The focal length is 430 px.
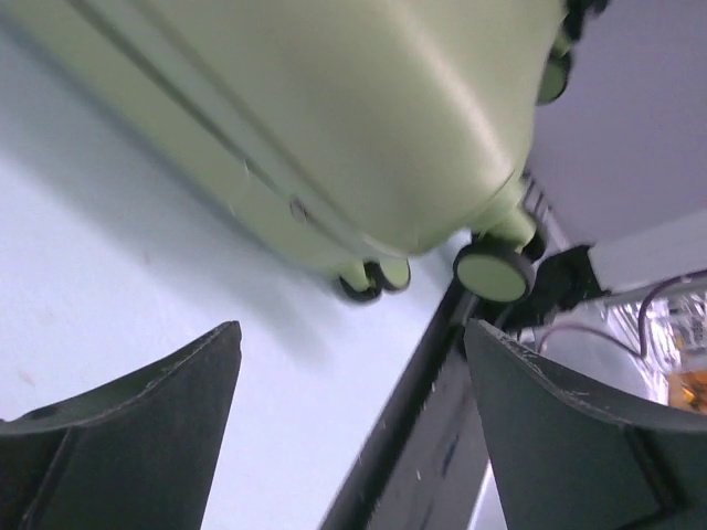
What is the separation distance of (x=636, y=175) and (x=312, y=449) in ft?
2.14

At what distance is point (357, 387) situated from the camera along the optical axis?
41.5 cm

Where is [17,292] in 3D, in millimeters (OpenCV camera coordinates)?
(-213, 15, 267)

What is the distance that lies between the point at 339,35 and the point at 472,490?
0.46 metres

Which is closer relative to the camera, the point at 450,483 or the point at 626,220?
the point at 450,483

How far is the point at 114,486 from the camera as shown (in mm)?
75

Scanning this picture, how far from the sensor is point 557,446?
8.4cm

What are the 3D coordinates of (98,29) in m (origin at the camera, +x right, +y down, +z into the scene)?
(-0.139, -0.129, 0.230)

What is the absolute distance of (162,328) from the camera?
1.038 ft

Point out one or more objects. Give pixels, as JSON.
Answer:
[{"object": "luggage", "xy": [331, 99]}]

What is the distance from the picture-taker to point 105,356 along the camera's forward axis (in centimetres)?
28.8

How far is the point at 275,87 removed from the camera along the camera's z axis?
0.675 ft

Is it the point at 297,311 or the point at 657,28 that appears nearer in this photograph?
the point at 297,311

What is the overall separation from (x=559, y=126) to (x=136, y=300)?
2.190ft

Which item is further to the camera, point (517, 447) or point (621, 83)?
point (621, 83)

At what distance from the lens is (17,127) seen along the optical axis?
29.1 centimetres

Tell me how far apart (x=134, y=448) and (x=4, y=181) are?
0.29 metres

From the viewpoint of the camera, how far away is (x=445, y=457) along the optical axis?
459mm
